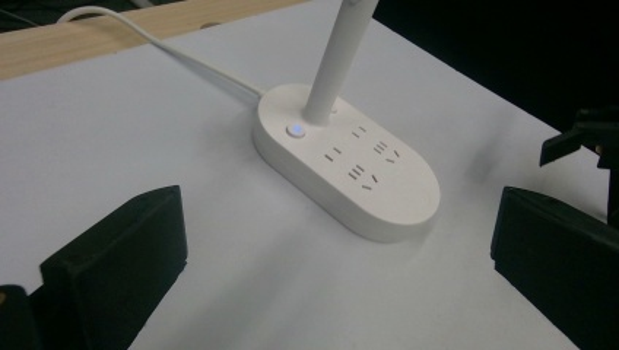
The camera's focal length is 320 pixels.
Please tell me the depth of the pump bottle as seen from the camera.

no pump bottle in this image

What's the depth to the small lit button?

approx. 26.2 centimetres

